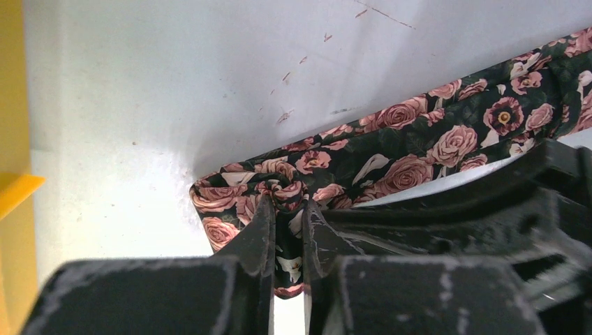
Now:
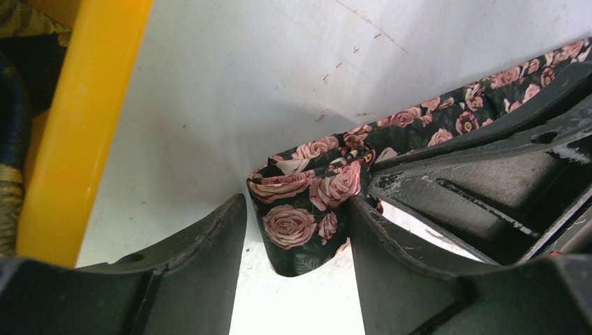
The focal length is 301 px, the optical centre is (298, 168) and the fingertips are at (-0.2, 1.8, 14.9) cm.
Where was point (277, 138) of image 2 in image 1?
[233, 145]
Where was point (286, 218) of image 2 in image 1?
[215, 229]
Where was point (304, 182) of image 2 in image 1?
[230, 199]
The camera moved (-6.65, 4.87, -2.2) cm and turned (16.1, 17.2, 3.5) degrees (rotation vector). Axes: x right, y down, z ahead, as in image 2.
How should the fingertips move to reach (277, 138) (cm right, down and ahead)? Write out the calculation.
Same point in image 1: (233, 145)
Lens distortion: small
Corrected for the turn = (233, 145) rotated by (-16.1, -17.2, -3.5) degrees = (127, 241)
Disparity in x = 127 − 277 = -150 px
Pixels from centre = 127 − 298 = -171 px
Depth = (focal length × move right − pixels from centre × move ahead) ÷ disparity = (301 × (-6.65) − (-171) × (-2.2)) ÷ (-150) = (-2001.65 − 376.2) ÷ (-150) = -2377.85 ÷ (-150) = 15.9 cm
Right of the camera = (x − centre x) × depth ÷ focal length = (277 − 298) × 15.9 ÷ 301 = -1.1 cm
Down from the camera = (y − centre y) × depth ÷ focal length = (138 − 168) × 15.9 ÷ 301 = -1.6 cm
Offset = (right, down, depth) − fingertips = (-1.1, -1.6, 15.9) − (-0.2, 1.8, 14.9) = (-0.9, -3.4, 1.0) cm
Between the fingers? no
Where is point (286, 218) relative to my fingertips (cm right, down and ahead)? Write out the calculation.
Same point in image 1: (215, 229)
Lens distortion: small
Corrected for the turn = (215, 229) rotated by (-16.1, -17.2, -3.5) degrees = (95, 354)
Disparity in x = 95 − 286 = -191 px
Pixels from centre = 95 − 298 = -203 px
Depth = (focal length × move right − pixels from centre × move ahead) ÷ disparity = (301 × (-6.65) − (-203) × (-2.2)) ÷ (-191) = (-2001.65 − 446.6) ÷ (-191) = -2448.25 ÷ (-191) = 12.8 cm
Right of the camera = (x − centre x) × depth ÷ focal length = (286 − 298) × 12.8 ÷ 301 = -0.5 cm
Down from the camera = (y − centre y) × depth ÷ focal length = (218 − 168) × 12.8 ÷ 301 = 2.1 cm
Offset = (right, down, depth) − fingertips = (-0.5, 2.1, 12.8) − (-0.2, 1.8, 14.9) = (-0.3, 0.3, -2.1) cm
Between the fingers? maybe
